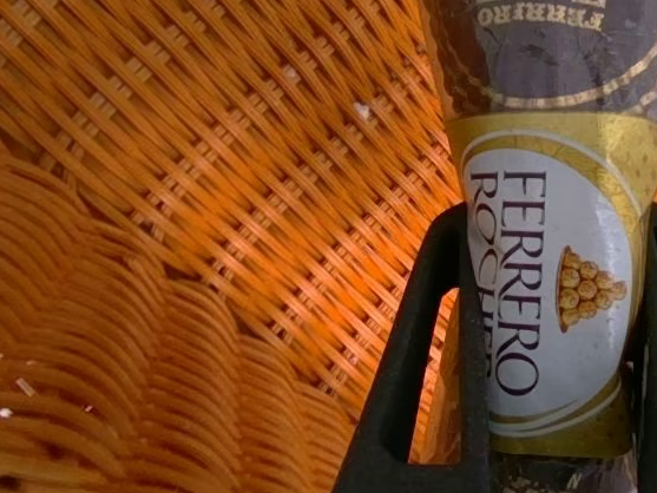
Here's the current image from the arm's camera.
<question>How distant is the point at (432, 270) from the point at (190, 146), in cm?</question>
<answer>Approx. 10.9 cm.</answer>
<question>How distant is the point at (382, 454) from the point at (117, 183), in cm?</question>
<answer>Approx. 13.5 cm.</answer>
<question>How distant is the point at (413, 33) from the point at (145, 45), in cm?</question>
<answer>Approx. 7.2 cm.</answer>
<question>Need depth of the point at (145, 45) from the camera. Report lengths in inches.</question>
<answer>Approx. 7.7 in.</answer>
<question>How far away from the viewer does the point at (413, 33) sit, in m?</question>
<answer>Approx. 0.219 m.</answer>
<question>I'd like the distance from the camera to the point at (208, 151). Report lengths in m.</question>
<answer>Approx. 0.204 m.</answer>
